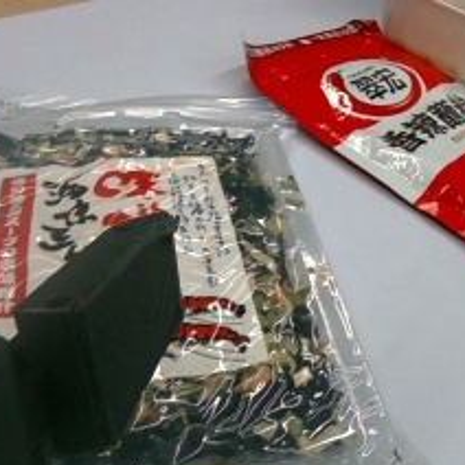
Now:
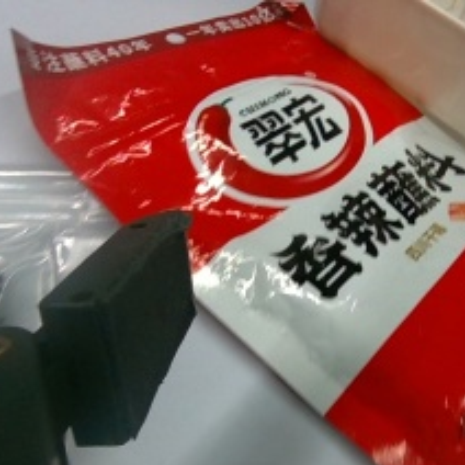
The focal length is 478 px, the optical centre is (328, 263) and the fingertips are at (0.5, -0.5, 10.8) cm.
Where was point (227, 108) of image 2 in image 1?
[340, 74]
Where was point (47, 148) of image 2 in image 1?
[258, 90]
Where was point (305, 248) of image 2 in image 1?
[394, 135]
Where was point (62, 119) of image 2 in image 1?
[261, 78]
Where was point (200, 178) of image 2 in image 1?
[333, 105]
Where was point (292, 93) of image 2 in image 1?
[375, 67]
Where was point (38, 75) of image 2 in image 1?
[249, 58]
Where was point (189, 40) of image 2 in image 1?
[313, 42]
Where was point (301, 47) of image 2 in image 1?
[376, 45]
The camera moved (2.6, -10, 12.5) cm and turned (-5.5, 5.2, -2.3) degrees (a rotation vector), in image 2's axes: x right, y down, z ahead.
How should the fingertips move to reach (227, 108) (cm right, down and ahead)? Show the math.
Match in image 1: (340, 74)
Lens distortion: small
Corrected for the turn = (340, 74) rotated by (5.5, -5.2, 2.3) degrees = (305, 18)
Shift in y = 18 - 108 = -90 px
Pixels from centre = 18 - 263 = -245 px
Depth = (focal length * move down - pixels from centre * move ahead) / shift = (478 * (-10) - (-245) * 12.5) / (-90) = (-4780 - (-3062.5)) / (-90) = -1717.5 / (-90) = 19.1 cm
Right of the camera = (x - centre x) * depth / focal length = (227 - 328) * 19.1 / 478 = -4.0 cm
Down from the camera = (y - centre y) * depth / focal length = (108 - 263) * 19.1 / 478 = -6.2 cm
Offset = (right, down, depth) - fingertips = (-4.0, -6.2, 19.1) - (0.5, -0.5, 10.8) = (-4.5, -5.7, 8.3) cm
Would the fingertips close on that exact spot? no
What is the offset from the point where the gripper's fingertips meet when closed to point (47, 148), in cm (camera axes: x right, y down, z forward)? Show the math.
Match in image 1: (258, 90)
Lens distortion: small
Corrected for the turn = (258, 90) rotated by (5.5, -5.2, 2.3) degrees = (217, 29)
Shift in x = 217 - 47 = 170 px
Pixels from centre = 217 - 328 = -111 px
Depth = (focal length * move right - pixels from centre * move ahead) / shift = (478 * 2.6 - (-111) * 12.5) / 170 = (1242.8 - (-1387.5)) / 170 = 2630.3 / 170 = 15.5 cm
Right of the camera = (x - centre x) * depth / focal length = (47 - 328) * 15.5 / 478 = -9.1 cm
Down from the camera = (y - centre y) * depth / focal length = (148 - 263) * 15.5 / 478 = -3.7 cm
Offset = (right, down, depth) - fingertips = (-9.1, -3.7, 15.5) - (0.5, -0.5, 10.8) = (-9.6, -3.2, 4.7) cm
Would the fingertips close on that exact spot? no
